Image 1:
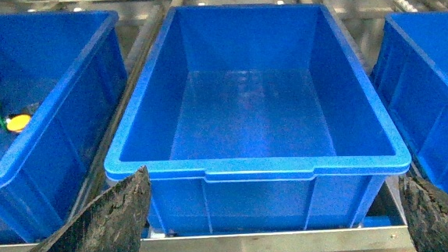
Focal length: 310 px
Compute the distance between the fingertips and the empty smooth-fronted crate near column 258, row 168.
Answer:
24.2 cm
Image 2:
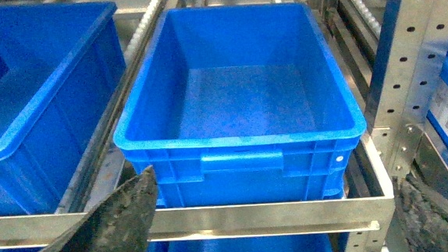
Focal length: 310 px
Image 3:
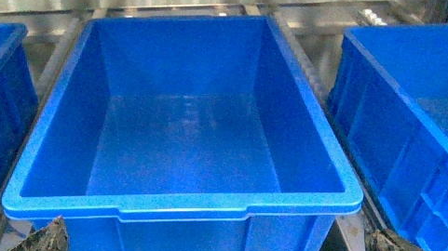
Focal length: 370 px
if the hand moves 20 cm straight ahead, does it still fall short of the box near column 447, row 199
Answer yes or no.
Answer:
yes
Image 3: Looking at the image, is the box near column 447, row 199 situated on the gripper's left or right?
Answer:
right
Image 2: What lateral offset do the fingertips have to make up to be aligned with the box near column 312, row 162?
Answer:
right: 7.5 cm
